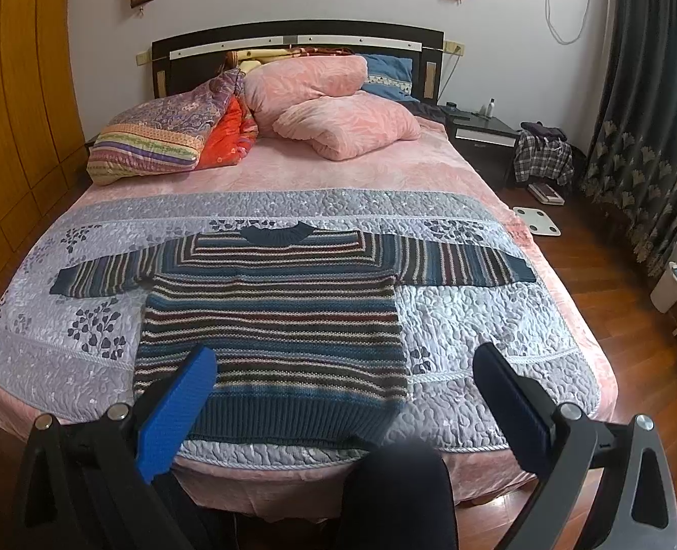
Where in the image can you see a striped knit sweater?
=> (272,319)
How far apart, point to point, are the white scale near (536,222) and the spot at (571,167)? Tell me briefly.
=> 795 mm or so.
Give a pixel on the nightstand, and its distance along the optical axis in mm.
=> (486,137), 1658 mm
